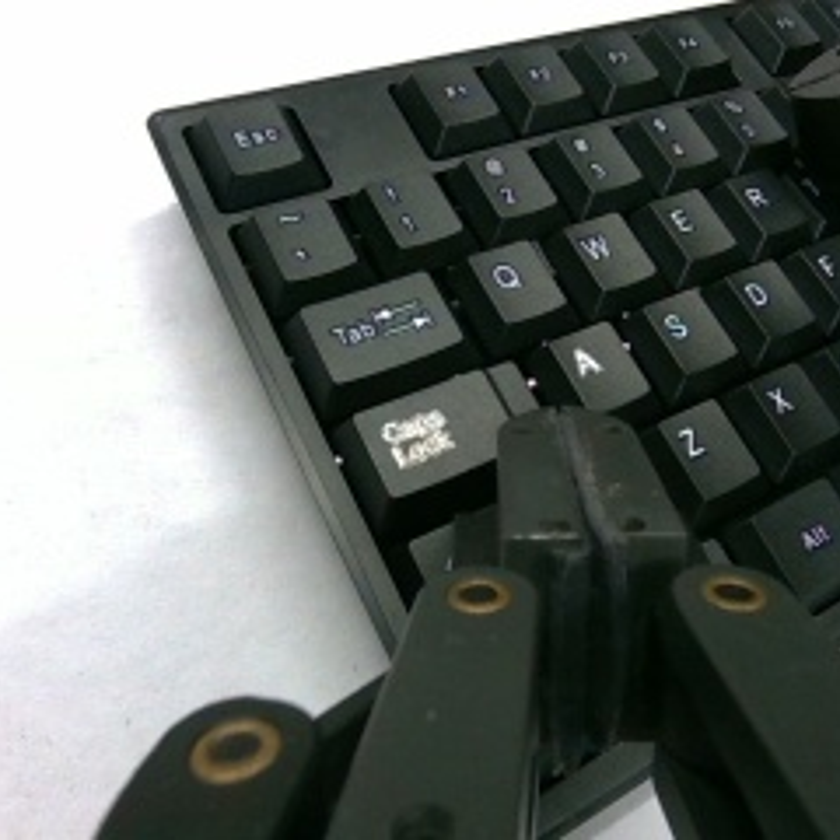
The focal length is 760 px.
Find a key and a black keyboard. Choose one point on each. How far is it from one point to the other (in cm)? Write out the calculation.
Key: pixel (376, 341), depth ≈ 11.5 cm
Black keyboard: pixel (519, 225), depth ≈ 13.2 cm
Difference in the image plane ≈ 3.1 cm
Depth difference = 13.2 - 11.5 = 1.7 cm
Total distance = sqrt(difference in the image plane^2 + depth difference^2) = sqrt(3.1^2 + 1.7^2) = 3.5 cm
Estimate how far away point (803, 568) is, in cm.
11.5
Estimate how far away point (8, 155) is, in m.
0.141
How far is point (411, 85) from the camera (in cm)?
14.0
